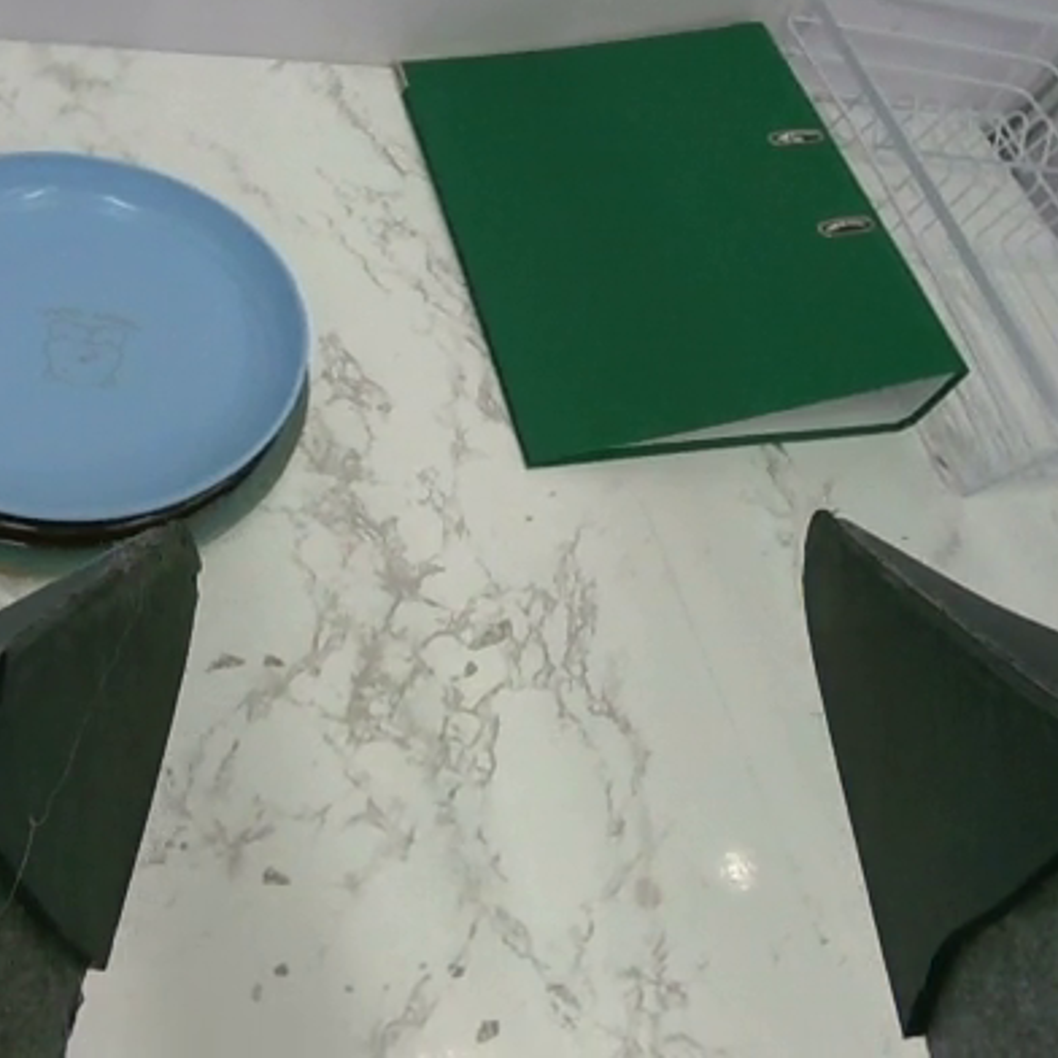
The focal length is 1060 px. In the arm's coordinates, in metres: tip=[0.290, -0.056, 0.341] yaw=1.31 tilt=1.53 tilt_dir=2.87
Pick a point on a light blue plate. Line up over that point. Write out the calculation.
Light blue plate: pixel (68, 341)
Spot straight below the gripper: (227, 960)
Offset right in the picture ≈ -0.113 m
Offset up in the picture ≈ 0.236 m
Picture right, in the arm's axes = (cos(yaw), sin(yaw)) = (cos(1.31), sin(1.31)) = (0.258, 0.966)
Picture up, in the arm's axes = (-sin(yaw), cos(yaw)) = (-0.966, 0.258)
Move = offset right × picture right + offset up × picture up = -0.113 × (0.258, 0.966) + 0.236 × (-0.966, 0.258) = (-0.257, -0.048) m
Goal = tip + move = (0.290, -0.056) + (-0.257, -0.048) = (0.033, -0.104) m
Distance to move = √((-0.257)² + (-0.048)²) = 0.261 m
Lined up already (within 0.02 m)? 0.261 ≥ 0.02, so no
